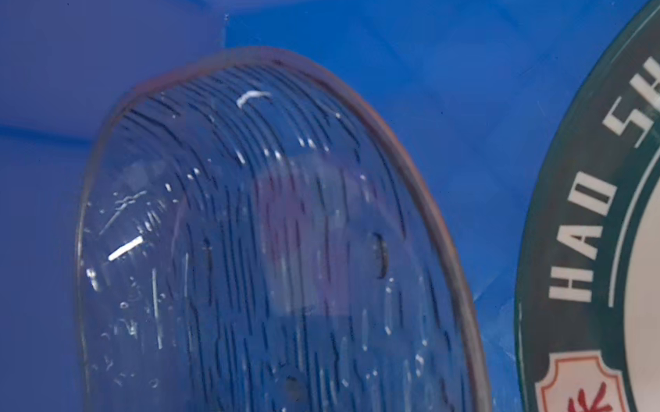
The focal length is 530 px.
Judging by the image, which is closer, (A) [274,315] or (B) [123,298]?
(A) [274,315]

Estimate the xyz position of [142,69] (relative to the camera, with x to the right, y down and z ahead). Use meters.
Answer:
(-0.062, -0.045, 0.216)

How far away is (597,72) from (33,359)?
182 mm

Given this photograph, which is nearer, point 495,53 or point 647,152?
point 647,152

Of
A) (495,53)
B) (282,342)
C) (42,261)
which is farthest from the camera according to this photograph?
(42,261)

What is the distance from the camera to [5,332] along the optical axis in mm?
188

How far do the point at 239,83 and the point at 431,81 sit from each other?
7.2 centimetres

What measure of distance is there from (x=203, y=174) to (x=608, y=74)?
0.103 meters

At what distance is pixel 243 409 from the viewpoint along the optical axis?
14.5 centimetres

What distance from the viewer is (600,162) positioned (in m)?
0.117

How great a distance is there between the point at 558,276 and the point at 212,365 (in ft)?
0.304

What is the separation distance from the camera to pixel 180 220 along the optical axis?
156 millimetres

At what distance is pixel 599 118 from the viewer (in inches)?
4.56

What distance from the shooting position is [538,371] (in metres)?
0.119

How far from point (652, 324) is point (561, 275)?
2.5 cm

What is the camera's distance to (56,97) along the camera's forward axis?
19.8cm

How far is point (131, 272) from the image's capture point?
17.2 cm

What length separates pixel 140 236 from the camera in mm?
167

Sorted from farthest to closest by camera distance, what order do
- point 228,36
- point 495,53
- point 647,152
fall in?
point 228,36 > point 495,53 > point 647,152

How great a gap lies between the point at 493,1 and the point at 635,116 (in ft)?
0.229

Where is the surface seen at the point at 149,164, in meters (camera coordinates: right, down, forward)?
(-0.044, -0.010, 0.159)

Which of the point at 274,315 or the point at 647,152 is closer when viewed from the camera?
the point at 647,152

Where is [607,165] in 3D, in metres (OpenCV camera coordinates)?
(0.067, -0.010, 0.116)
